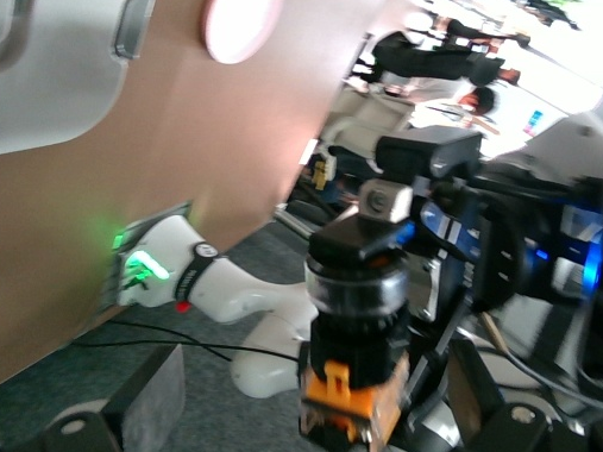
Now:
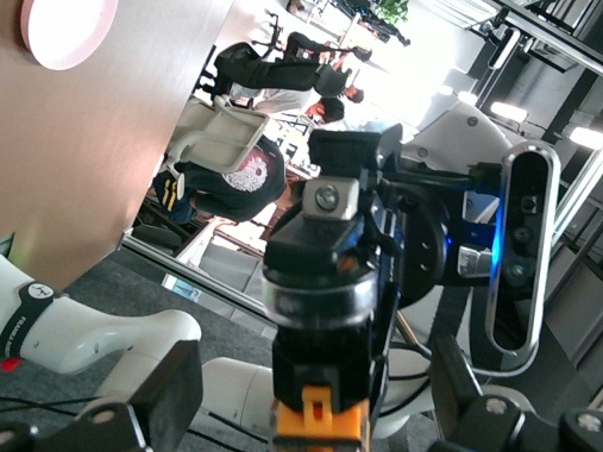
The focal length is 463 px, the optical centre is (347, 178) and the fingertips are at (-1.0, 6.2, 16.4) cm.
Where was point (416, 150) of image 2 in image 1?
[523, 157]
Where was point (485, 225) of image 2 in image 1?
[590, 245]
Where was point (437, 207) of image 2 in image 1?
[525, 218]
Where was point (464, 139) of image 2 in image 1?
[575, 150]
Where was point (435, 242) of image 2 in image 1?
[518, 253]
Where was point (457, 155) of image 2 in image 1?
[565, 166]
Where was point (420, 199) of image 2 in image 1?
[506, 208]
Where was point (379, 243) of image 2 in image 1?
[444, 247]
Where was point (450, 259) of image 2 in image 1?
[540, 273]
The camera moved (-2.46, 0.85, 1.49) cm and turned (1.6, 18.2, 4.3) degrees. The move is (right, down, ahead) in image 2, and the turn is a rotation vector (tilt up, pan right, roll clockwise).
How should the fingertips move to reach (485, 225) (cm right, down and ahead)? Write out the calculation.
Same point in image 1: (590, 245)
Lens distortion: small
Corrected for the turn = (590, 245) rotated by (-1.6, -18.2, -4.3) degrees = (429, 239)
Parallax in x = 429 − 485 = -56 px
Pixels from centre = 429 − 347 = 82 px
Depth = (focal length × move right − pixels from centre × move ahead) / parallax = (463 × (-2.46) − 82 × 1.49) / (-56) = (-1138.98 − 122.18) / (-56) = -1261.16 / (-56) = 22.5 cm
Right of the camera = (x − centre x) × depth / focal length = (485 − 347) × 22.5 / 463 = 6.7 cm
Down from the camera = (y − centre y) × depth / focal length = (225 − 178) × 22.5 / 463 = 2.3 cm
From the fingertips = (right, down, depth) − fingertips = (6.7, 2.3, 22.5) − (-1.0, 6.2, 16.4) = (7.7, -3.9, 6.1) cm
Between the fingers? no
